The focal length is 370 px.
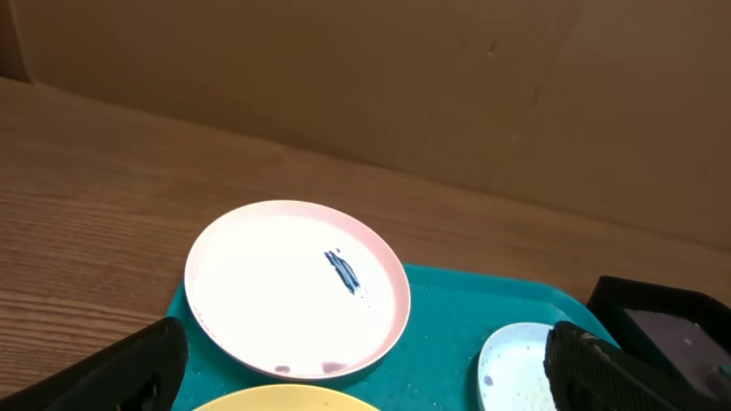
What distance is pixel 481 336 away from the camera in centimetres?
34.5

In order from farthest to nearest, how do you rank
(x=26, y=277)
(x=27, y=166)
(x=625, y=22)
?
(x=625, y=22) > (x=27, y=166) > (x=26, y=277)

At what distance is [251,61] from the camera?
0.54 m

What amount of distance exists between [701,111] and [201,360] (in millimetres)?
790

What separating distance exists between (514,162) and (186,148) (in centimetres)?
51.7

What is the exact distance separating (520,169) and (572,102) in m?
0.13

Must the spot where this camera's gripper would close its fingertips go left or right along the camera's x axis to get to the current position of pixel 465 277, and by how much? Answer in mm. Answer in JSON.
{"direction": "right", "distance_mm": 107}

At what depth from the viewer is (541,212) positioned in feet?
2.13

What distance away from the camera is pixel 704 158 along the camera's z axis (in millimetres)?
646

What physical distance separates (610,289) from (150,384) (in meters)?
0.48

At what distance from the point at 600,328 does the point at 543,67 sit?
14.80 inches

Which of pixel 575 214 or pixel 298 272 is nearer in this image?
pixel 298 272

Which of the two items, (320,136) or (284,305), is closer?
(284,305)

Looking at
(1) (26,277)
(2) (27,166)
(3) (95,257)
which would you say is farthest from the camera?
(2) (27,166)

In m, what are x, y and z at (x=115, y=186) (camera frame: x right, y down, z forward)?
(-0.264, -0.021, 0.387)

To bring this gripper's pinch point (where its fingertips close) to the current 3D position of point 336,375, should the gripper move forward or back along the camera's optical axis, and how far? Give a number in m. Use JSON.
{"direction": "forward", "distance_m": 0.154}

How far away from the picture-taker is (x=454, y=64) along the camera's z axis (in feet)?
1.79

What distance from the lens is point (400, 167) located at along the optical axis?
63.9 centimetres

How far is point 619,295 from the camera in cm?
43.6

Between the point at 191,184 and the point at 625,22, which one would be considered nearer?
the point at 191,184

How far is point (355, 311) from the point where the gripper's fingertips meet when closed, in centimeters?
22.6

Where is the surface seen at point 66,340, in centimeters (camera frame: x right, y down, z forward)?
(-19.5, 8.7, 23.8)

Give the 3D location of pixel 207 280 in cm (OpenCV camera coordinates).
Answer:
(-12.4, 5.7, 28.8)

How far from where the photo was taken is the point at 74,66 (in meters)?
0.55

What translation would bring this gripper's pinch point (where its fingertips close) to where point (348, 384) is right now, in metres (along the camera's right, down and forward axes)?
(-0.012, 0.094, 0.171)

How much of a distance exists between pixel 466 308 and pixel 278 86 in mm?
415

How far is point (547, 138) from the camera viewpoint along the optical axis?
2.024 feet
